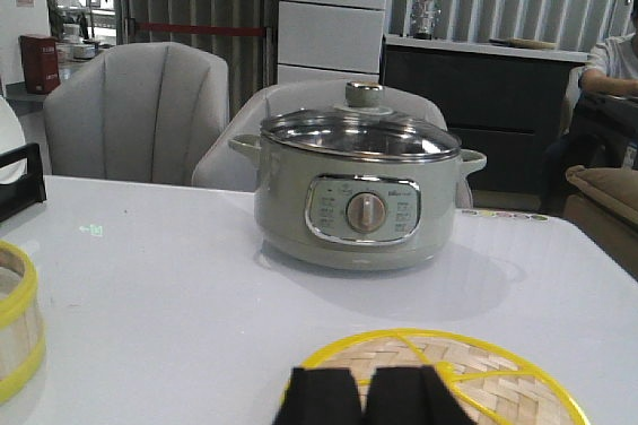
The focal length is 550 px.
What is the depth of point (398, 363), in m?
0.414
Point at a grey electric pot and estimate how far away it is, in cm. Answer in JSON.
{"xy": [357, 189], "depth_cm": 56.4}
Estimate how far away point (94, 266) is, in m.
0.595
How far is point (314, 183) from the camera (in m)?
0.571
